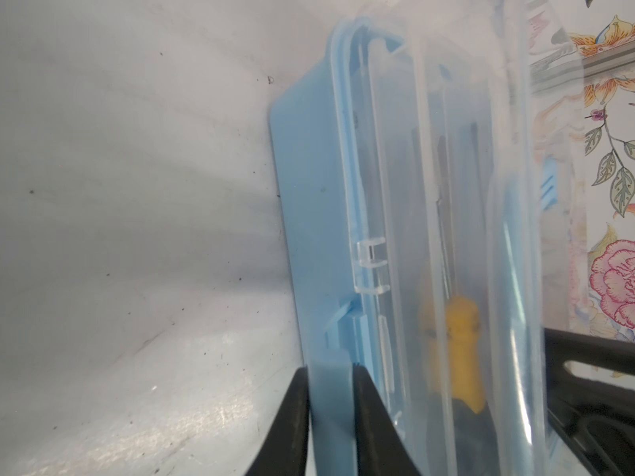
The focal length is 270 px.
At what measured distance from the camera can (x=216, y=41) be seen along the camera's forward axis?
5.59 inches

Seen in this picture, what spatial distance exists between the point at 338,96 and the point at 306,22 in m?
0.12

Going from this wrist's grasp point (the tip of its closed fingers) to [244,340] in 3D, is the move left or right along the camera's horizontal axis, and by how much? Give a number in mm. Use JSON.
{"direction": "left", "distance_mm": 46}

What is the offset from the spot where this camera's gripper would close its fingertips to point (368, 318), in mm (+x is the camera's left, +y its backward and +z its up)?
(-18, -20, 16)

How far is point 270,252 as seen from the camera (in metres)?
0.17

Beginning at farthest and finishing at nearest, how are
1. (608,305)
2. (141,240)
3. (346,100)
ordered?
(608,305)
(141,240)
(346,100)

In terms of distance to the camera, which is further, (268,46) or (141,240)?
(268,46)

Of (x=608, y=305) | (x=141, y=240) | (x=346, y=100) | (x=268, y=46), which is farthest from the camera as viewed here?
(x=608, y=305)

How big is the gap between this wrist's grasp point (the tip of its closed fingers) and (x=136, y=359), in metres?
0.09

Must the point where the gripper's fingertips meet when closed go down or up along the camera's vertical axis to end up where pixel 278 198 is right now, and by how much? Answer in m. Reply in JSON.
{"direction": "up", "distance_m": 0.072}

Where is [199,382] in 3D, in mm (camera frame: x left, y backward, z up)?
(60, -143, -70)

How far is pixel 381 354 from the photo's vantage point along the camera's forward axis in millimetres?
116

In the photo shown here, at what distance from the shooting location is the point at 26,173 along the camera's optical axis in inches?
4.07

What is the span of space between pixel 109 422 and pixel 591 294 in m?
0.77

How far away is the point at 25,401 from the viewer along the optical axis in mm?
106

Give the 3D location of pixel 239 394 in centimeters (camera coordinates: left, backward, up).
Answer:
(4.4, -15.6, -8.3)

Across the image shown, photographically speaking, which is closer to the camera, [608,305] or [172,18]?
[172,18]

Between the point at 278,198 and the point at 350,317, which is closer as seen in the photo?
the point at 350,317

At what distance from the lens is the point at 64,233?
0.361ft

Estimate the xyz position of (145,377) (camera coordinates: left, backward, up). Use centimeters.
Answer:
(7.8, -12.9, -6.0)

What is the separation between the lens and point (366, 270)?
0.11 meters

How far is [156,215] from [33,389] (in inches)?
2.88

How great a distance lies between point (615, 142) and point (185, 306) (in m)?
0.80

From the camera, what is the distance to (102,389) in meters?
0.12

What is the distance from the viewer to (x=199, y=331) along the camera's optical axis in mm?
142

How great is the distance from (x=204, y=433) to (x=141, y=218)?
108 millimetres

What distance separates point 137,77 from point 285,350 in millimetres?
155
